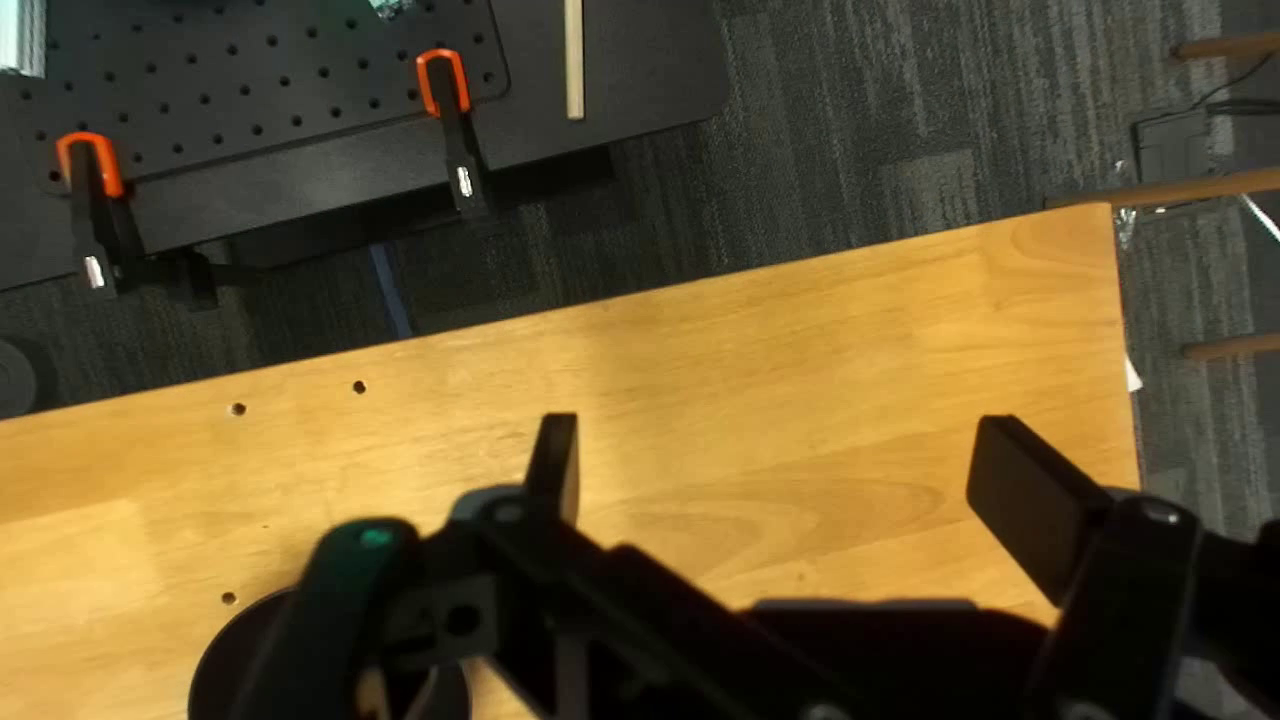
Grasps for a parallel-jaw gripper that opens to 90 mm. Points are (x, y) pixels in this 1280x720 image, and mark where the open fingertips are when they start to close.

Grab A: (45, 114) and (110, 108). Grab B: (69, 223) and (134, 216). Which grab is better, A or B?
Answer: B

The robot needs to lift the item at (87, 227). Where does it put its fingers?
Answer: [[63, 253], [146, 226]]

